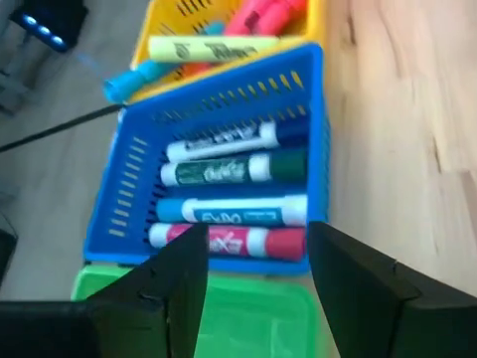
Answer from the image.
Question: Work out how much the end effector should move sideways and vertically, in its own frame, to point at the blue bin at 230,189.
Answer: left 1.2 cm and down 2.7 cm

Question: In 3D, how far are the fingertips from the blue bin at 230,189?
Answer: 11.8 cm

